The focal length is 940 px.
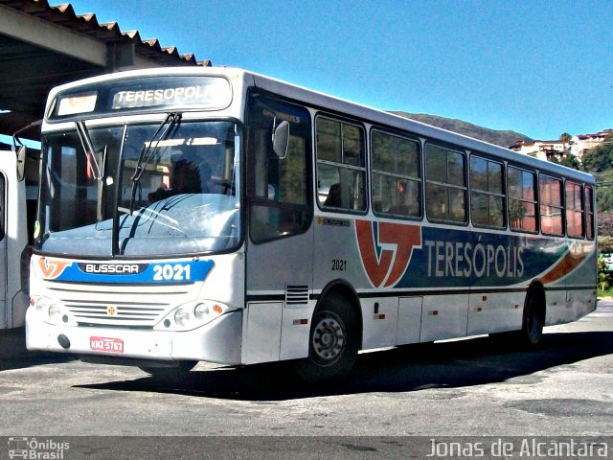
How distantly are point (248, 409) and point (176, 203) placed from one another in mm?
2030

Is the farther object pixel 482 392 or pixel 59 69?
pixel 59 69

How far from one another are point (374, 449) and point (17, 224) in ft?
25.5

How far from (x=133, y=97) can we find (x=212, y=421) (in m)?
3.45

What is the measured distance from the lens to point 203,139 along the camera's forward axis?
8.94 meters

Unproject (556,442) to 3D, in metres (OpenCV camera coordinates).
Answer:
(1.87, 1.59, 7.07)

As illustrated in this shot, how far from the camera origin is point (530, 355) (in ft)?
47.8

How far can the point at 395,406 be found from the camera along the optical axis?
28.7ft

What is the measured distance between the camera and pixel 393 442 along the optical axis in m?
7.02

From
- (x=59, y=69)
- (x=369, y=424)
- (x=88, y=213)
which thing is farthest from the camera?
(x=59, y=69)

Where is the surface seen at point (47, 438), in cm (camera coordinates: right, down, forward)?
(-186, 150, 678)

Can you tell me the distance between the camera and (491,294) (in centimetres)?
1403

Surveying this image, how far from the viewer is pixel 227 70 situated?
9.00 metres

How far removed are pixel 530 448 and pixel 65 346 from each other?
4628 mm

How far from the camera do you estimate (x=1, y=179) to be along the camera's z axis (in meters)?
13.0

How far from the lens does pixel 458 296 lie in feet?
42.5

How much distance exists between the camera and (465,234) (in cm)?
1329

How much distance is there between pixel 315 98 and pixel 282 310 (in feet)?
7.79

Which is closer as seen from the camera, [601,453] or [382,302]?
[601,453]

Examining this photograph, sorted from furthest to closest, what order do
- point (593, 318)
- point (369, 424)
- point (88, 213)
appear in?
point (593, 318)
point (88, 213)
point (369, 424)

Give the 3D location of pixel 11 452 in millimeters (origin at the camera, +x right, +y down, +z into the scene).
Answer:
(-1964, 1480, 6266)

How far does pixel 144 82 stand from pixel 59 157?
1231 mm

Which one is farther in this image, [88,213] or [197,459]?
[88,213]
